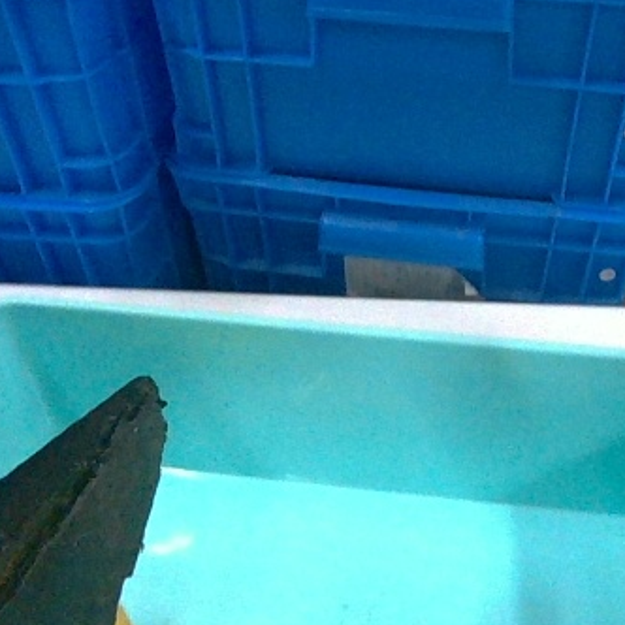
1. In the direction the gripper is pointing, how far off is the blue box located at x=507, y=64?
roughly 12.7 in
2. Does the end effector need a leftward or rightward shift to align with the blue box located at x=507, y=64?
right
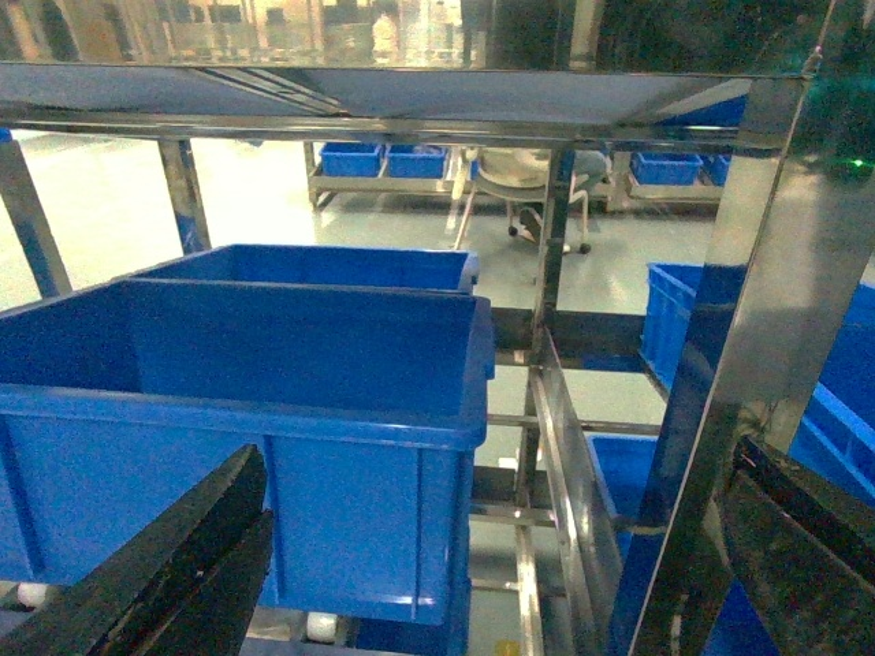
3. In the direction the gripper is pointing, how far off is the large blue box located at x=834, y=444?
roughly 8.5 in
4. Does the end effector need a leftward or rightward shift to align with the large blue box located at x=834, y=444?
right
